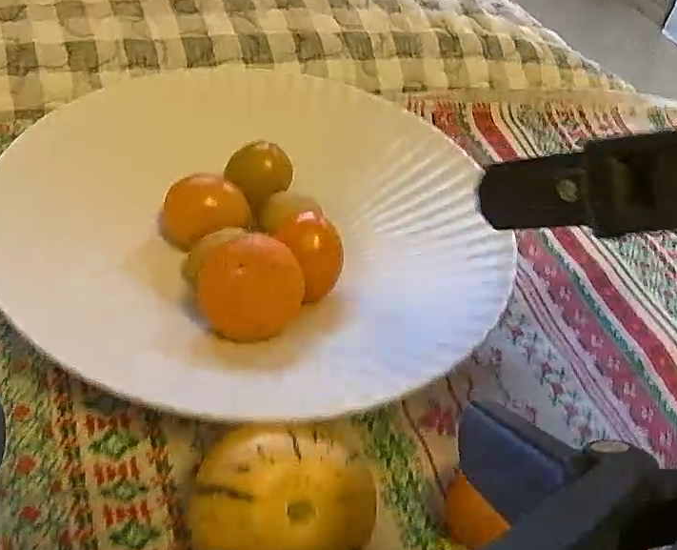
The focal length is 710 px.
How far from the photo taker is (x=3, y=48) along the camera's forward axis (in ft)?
0.995

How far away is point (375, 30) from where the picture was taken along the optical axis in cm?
39.0

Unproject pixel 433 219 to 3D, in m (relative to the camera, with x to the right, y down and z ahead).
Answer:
(0.041, -0.023, 0.302)

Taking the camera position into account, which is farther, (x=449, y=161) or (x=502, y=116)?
(x=502, y=116)

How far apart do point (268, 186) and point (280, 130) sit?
0.047 metres

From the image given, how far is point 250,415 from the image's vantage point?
0.198 meters

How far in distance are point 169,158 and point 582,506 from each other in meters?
0.271

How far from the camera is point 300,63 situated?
0.367 m

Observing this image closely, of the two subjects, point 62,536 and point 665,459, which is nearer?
point 62,536

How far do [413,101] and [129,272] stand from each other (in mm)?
200

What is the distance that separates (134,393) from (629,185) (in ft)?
0.465

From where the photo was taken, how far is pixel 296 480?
0.190 metres

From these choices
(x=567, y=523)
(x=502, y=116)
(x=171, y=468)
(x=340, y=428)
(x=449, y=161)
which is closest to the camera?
(x=567, y=523)

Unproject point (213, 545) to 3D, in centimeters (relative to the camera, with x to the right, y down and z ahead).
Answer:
(-3.3, 7.6, 18.6)

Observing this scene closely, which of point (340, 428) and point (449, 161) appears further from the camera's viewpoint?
point (449, 161)

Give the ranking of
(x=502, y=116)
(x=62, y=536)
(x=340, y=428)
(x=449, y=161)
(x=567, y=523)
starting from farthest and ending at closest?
(x=502, y=116) > (x=449, y=161) > (x=340, y=428) > (x=62, y=536) > (x=567, y=523)

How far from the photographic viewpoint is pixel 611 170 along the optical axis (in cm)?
13.8

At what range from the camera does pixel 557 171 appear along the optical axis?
0.165 m

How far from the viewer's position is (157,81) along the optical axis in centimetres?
32.9

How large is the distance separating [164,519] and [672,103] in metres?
0.476

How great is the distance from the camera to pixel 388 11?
1.310 feet

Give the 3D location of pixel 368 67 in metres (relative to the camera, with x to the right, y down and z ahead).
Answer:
(0.018, -0.115, 0.383)

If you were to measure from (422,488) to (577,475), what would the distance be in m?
0.150
